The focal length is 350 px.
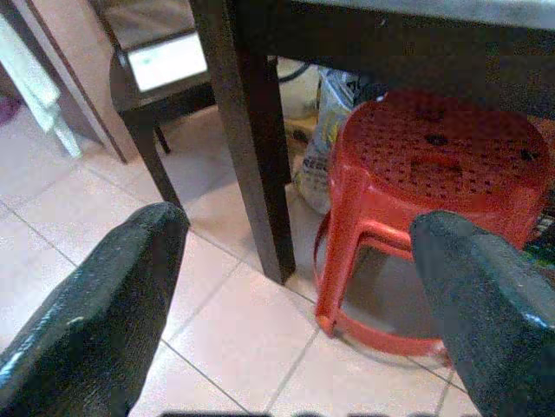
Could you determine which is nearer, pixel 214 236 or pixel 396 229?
pixel 396 229

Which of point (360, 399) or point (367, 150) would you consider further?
point (360, 399)

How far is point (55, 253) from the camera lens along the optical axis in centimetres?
103.2

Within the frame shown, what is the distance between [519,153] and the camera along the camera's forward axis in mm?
470

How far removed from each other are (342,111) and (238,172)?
0.292 m

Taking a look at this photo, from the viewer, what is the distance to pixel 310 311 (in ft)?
2.727

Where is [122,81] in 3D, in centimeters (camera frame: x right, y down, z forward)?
(-37.4, -29.3, 84.8)

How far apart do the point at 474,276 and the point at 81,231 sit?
3.925 ft

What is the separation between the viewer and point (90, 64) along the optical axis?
1049mm

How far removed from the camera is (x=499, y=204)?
42.6cm

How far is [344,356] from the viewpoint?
75.4 cm

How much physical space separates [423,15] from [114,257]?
0.289m

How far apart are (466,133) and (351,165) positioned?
0.575 feet

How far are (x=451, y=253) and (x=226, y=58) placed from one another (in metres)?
0.429

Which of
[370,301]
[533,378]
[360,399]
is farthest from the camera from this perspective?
[370,301]

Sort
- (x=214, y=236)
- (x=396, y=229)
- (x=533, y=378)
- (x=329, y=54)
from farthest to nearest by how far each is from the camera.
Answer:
(x=214, y=236) → (x=396, y=229) → (x=329, y=54) → (x=533, y=378)

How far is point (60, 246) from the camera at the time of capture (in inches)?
41.24

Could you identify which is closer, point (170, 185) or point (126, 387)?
point (126, 387)

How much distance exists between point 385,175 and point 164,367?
25.60 inches

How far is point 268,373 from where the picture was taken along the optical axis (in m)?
0.752

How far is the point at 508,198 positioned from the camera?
42.9cm

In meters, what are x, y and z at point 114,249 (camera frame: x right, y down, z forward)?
(-0.033, 0.009, 0.070)

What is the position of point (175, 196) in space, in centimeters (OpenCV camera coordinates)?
(-27.7, -1.7, 95.8)
